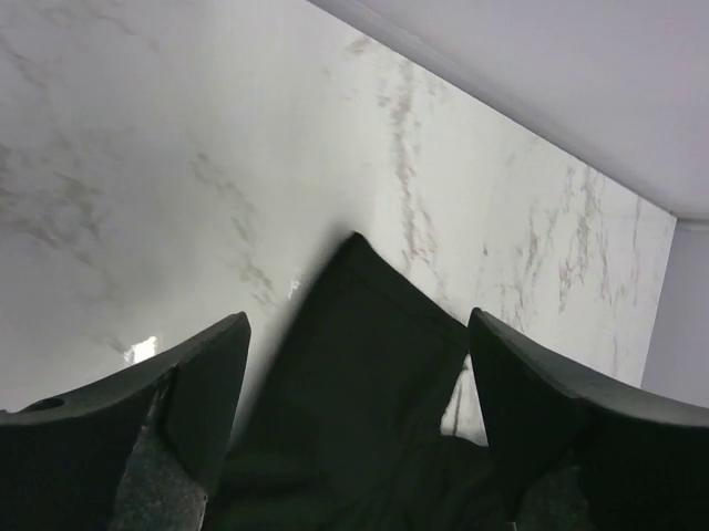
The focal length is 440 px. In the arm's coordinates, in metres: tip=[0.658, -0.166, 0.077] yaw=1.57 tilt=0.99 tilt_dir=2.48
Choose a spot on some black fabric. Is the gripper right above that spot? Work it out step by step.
Black fabric: at (340, 450)
Spot straight below the gripper: (271, 295)
Gap right in the picture ≈ 0.037 m
Gap up in the picture ≈ -0.090 m
Picture right, in the arm's axes = (cos(yaw), sin(yaw)) = (cos(1.57), sin(1.57)) = (0.001, 1.000)
Picture up, in the arm's axes = (-sin(yaw), cos(yaw)) = (-1.000, 0.001)
Move = gap right × picture right + gap up × picture up = 0.037 × (0.001, 1.000) + (-0.090) × (-1.000, 0.001) = (0.090, 0.037) m
New position = tip + move = (0.658, -0.166) + (0.090, 0.037) = (0.748, -0.129) m
Length of the move = √(0.090² + 0.037²) = 0.097 m
Lined up (within 0.02 m)? 0.097 ≥ 0.02, so no
